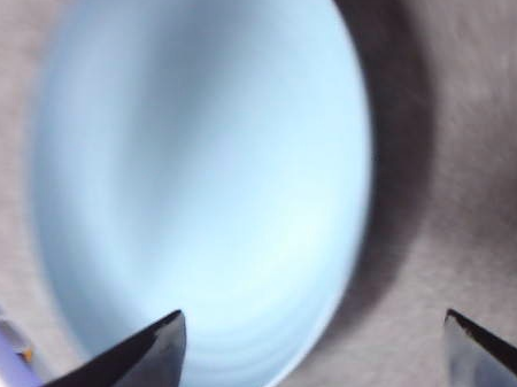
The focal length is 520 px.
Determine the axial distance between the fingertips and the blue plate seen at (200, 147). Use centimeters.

Approx. 11.9 centimeters

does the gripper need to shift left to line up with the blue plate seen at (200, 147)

Yes

